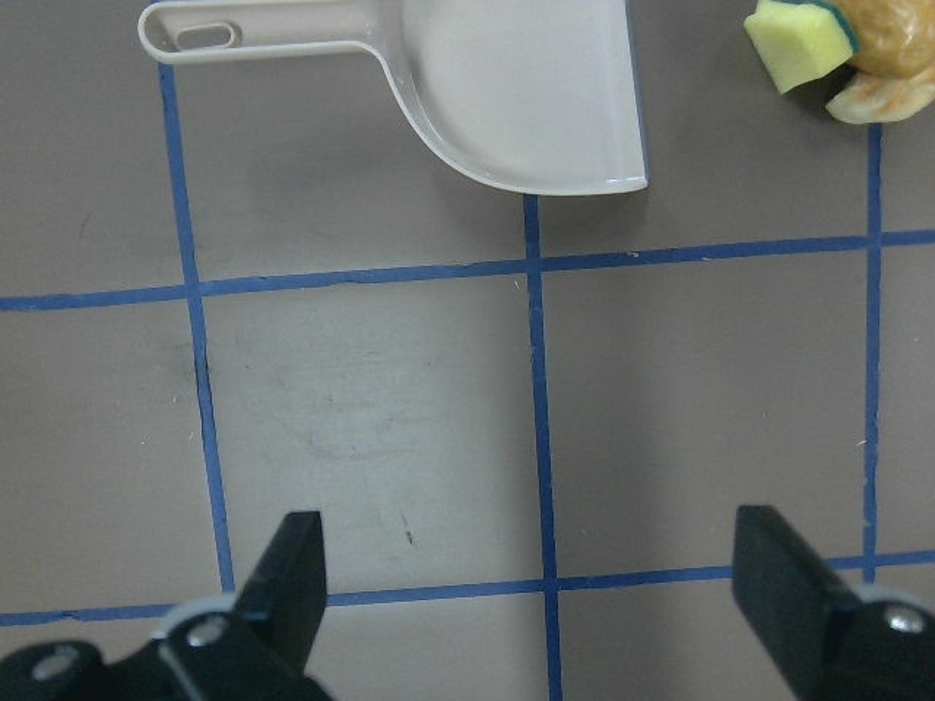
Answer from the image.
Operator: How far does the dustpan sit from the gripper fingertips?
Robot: Looks like 0.362 m.
